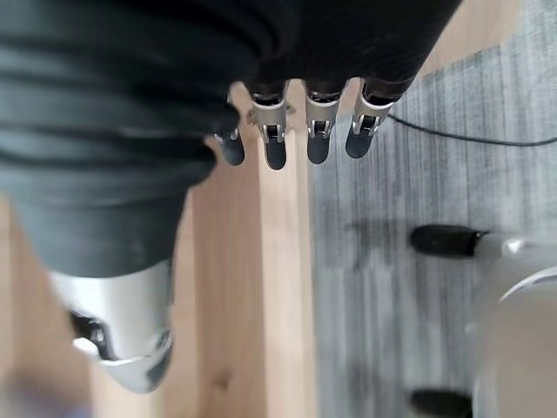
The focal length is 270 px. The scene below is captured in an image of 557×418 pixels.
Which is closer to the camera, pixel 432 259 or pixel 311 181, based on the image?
pixel 432 259

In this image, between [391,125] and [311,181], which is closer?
[391,125]

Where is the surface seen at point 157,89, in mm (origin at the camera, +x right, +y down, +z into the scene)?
(-18, -21, 44)

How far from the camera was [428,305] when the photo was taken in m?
0.57

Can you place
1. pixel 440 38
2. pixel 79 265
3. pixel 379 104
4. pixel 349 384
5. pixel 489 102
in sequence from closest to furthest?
pixel 79 265, pixel 379 104, pixel 440 38, pixel 489 102, pixel 349 384

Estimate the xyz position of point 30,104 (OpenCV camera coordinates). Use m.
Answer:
(-0.034, -0.017, 0.039)

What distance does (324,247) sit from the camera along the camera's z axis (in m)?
0.69

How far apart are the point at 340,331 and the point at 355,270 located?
153 millimetres

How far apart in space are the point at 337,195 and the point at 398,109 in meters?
0.23

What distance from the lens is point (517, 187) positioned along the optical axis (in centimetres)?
50.9

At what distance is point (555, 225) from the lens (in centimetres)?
48.0

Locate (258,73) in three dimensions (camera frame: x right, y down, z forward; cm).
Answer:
(-0.2, -3.8, 7.1)

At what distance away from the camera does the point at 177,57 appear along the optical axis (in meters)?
0.04

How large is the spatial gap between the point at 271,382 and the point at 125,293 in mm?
719

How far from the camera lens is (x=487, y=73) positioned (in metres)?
0.53

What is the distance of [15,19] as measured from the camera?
34 mm

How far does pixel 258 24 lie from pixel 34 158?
0.147 ft

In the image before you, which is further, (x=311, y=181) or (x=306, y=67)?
(x=311, y=181)

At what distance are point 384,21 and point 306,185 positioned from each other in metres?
0.65

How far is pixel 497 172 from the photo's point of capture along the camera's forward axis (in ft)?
1.72

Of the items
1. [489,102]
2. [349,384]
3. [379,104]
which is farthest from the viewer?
[349,384]

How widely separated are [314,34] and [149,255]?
0.06 meters

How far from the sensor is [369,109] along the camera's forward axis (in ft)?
0.43
